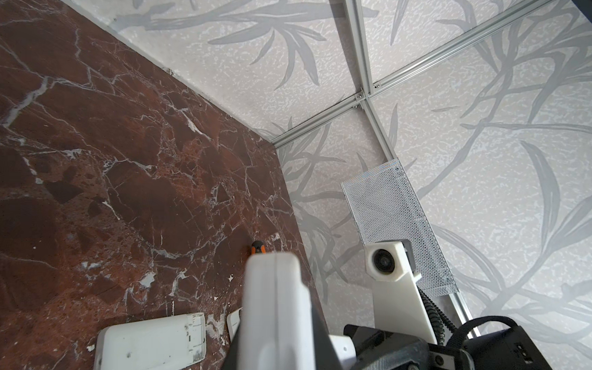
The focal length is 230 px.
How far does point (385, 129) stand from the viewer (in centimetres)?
80.6

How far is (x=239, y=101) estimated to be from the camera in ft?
2.205

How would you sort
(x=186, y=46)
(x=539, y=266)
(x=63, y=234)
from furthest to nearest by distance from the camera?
(x=539, y=266) > (x=186, y=46) > (x=63, y=234)

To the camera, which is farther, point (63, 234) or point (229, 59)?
point (229, 59)

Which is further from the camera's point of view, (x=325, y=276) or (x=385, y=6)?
(x=325, y=276)

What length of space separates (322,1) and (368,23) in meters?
0.152

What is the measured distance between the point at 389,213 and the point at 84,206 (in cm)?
72.4

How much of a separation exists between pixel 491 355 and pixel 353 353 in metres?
0.168

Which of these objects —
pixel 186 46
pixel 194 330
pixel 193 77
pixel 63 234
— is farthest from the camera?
pixel 193 77

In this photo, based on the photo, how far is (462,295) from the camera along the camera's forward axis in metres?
0.671

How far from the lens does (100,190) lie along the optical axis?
26.6cm

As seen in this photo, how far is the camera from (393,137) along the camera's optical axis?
0.792m

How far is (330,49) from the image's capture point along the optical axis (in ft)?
2.028

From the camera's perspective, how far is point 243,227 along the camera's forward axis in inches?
20.05

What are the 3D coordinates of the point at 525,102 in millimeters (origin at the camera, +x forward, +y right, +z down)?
(677, 639, -216)

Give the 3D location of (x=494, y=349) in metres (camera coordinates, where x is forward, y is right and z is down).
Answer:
(0.220, 0.176, 0.137)

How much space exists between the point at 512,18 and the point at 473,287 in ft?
2.412

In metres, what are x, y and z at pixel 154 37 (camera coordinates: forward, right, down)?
(0.428, -0.275, -0.268)

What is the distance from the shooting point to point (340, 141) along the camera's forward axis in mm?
857

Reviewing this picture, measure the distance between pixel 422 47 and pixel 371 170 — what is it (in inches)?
15.33

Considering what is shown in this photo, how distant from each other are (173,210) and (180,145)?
0.125 m

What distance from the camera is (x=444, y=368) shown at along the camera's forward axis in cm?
18.7
